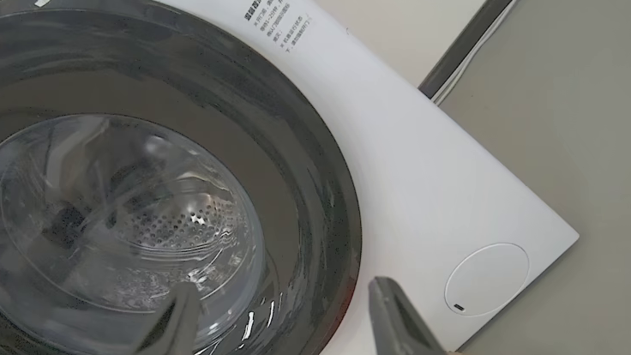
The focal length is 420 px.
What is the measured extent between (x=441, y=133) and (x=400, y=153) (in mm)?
39

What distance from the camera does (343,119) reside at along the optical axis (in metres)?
0.366

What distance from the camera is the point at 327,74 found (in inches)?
13.71

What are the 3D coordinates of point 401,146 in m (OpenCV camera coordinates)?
(0.076, -0.027, 0.389)

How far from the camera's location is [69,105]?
32.0 cm

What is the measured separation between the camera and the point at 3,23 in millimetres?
279

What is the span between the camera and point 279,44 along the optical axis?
0.332 metres

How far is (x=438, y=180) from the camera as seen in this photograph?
0.411 meters

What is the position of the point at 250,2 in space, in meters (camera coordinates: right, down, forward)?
(-0.048, -0.127, 0.317)

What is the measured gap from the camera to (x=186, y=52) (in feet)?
1.011

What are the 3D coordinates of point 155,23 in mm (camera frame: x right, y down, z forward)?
(-111, -107, 295)

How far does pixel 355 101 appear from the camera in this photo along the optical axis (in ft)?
1.191

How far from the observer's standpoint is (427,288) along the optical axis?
46.7 cm
